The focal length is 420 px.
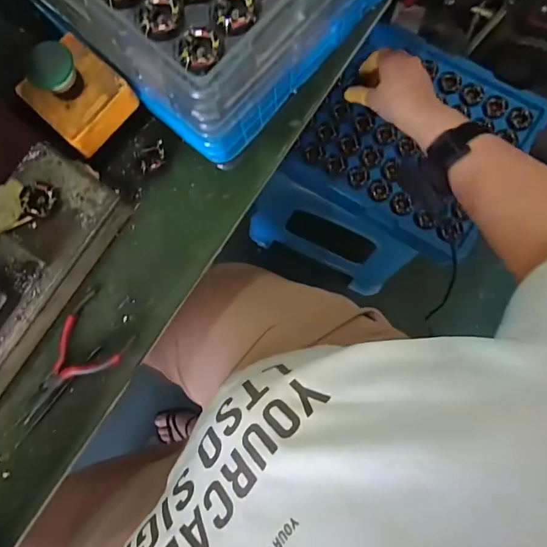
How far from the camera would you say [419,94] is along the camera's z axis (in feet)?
1.618

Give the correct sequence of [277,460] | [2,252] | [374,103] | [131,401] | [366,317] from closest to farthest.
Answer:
[277,460], [2,252], [374,103], [366,317], [131,401]

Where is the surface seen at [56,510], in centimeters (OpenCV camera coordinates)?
(-27.3, 29.6, 51.3)

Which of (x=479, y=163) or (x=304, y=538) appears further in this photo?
(x=479, y=163)

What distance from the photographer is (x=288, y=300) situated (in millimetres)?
554

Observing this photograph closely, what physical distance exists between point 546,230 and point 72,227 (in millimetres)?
395

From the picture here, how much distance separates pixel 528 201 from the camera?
1.244 feet

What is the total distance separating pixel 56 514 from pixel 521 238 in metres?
0.600

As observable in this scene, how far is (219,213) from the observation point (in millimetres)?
398

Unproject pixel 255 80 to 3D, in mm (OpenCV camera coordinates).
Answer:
(-14, -142, 303)

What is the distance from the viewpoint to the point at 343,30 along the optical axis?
378mm

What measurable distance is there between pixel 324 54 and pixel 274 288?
0.281 metres

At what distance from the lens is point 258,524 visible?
0.247 meters

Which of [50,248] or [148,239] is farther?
[148,239]

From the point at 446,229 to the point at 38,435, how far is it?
0.577 meters

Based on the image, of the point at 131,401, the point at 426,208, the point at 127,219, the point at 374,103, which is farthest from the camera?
the point at 131,401

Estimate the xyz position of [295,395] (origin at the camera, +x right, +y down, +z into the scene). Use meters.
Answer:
(0.013, 0.081, 0.289)

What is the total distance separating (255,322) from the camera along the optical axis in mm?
526

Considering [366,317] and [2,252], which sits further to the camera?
[366,317]

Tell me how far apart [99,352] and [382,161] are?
1.611 feet

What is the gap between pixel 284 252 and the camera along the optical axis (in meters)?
1.136

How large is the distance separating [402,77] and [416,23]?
448 mm

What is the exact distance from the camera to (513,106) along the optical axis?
2.156 feet
